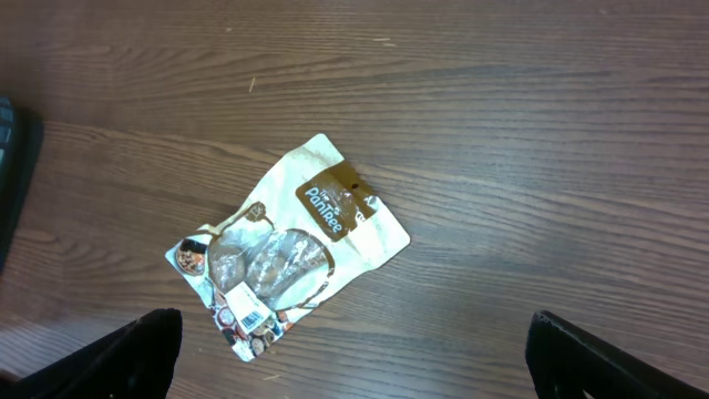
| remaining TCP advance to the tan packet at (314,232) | 249mm |
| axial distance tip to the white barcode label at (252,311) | 226mm |
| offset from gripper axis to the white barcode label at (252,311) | 108mm to the left, 200mm down |
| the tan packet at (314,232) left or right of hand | left |
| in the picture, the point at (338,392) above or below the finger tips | below |
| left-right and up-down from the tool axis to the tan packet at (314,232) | 40mm to the left, 114mm down |
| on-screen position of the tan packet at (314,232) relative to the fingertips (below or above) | above |
